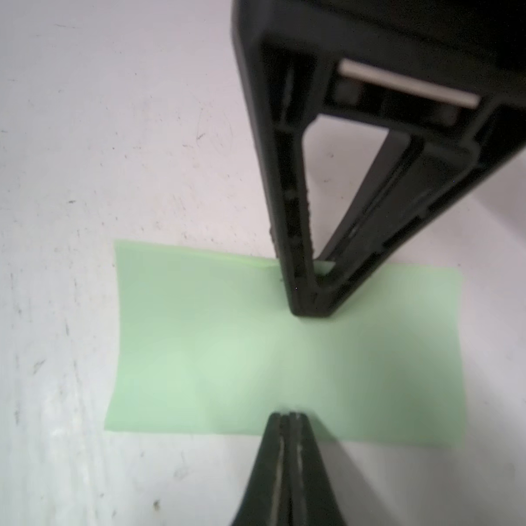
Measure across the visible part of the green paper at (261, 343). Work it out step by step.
Actual size ≈ 12.2 cm
Edges: (120, 336), (459, 355)
Size in the image = √((459 - 120)² + (355 - 336)²) = 340 px
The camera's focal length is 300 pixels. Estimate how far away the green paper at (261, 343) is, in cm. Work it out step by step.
Distance from the camera = focal length × actual size / size in the image = 300 × 12.2 / 340 = 10.8 cm
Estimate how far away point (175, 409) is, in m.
0.093
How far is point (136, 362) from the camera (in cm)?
9.7
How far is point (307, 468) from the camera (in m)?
0.066
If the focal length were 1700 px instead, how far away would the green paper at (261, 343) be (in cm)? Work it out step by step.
Distance from the camera = focal length × actual size / size in the image = 1700 × 12.2 / 340 = 61.0 cm
